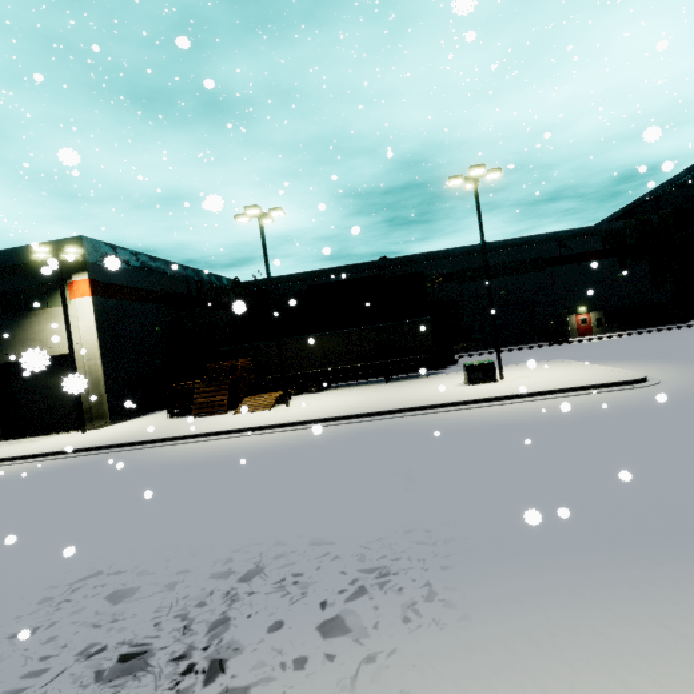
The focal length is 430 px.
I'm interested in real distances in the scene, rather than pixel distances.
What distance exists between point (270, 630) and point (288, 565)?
4.56ft

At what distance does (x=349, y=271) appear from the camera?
44887 mm

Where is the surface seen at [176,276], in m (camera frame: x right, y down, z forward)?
(-13.35, -5.51, 34.81)

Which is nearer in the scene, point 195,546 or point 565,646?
point 565,646

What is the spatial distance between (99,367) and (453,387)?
19789 millimetres

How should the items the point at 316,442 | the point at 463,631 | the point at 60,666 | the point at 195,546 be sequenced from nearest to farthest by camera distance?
the point at 463,631 → the point at 60,666 → the point at 195,546 → the point at 316,442

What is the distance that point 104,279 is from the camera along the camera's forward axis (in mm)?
26836

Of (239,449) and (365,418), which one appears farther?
(365,418)

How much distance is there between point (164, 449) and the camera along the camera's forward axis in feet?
55.5

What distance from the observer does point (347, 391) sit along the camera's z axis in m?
24.8

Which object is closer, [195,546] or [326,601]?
[326,601]

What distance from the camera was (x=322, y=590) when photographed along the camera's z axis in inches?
214

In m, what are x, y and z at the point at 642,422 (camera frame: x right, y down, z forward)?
(7.54, 1.93, 10.38)

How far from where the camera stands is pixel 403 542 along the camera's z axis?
6299mm

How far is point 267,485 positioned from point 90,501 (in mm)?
4800

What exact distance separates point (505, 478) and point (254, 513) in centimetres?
496

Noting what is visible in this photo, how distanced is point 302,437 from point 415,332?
15.7 metres

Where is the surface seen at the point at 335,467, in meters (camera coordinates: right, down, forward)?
(-0.25, 3.04, 10.75)

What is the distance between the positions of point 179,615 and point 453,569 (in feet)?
11.3

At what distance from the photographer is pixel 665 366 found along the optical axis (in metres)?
18.3

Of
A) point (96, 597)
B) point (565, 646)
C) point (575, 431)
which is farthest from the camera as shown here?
point (575, 431)

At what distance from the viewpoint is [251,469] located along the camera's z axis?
39.1 feet

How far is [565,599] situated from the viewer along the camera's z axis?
443 cm
